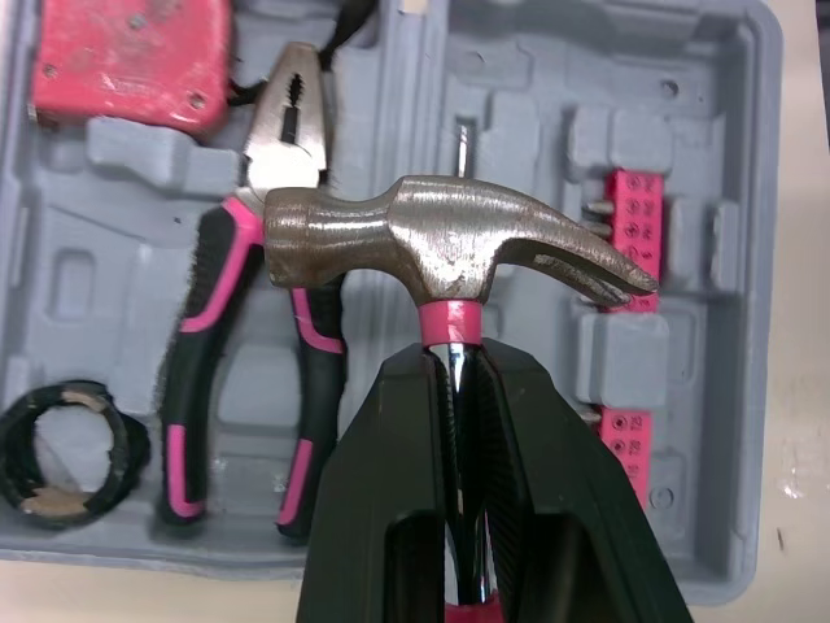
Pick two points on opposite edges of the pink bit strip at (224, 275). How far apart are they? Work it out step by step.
Actual size ≈ 3.8 cm
Opposite edges: (207, 327), (247, 210)
Apparent size = sqrt((247 - 207)^2 + (327 - 210)^2) = 124 px
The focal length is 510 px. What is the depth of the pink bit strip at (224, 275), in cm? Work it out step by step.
Distance = focal length * actual size / apparent size = 510 * 3.8 / 124 = 15.6 cm
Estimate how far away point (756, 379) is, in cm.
16.2
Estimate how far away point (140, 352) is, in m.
0.16
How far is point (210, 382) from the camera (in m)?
0.16
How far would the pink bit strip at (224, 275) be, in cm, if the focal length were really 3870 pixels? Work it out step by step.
Distance = focal length * actual size / apparent size = 3870 * 3.8 / 124 = 118.6 cm
